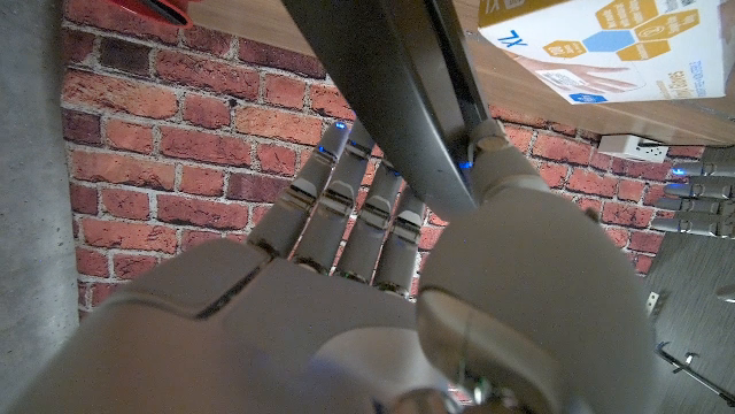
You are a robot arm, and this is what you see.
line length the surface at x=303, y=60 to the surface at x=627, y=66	53.9 centimetres
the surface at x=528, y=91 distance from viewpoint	50.9 centimetres
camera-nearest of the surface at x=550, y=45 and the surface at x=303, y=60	The surface at x=550, y=45
